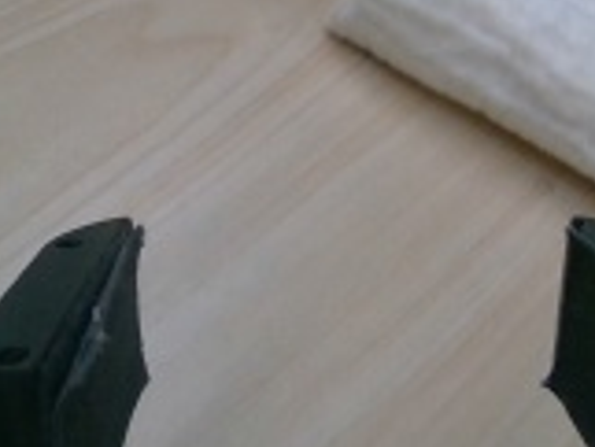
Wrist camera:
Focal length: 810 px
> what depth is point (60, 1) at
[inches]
It's roughly 8.1in from the lens.
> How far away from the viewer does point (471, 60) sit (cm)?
Depth: 21.3cm.
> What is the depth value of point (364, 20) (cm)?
Looks like 21.7cm.
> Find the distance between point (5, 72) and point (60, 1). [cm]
Approximately 2.8cm.
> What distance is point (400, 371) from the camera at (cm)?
Roughly 17.9cm.
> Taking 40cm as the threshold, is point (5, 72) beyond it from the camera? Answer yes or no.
No.
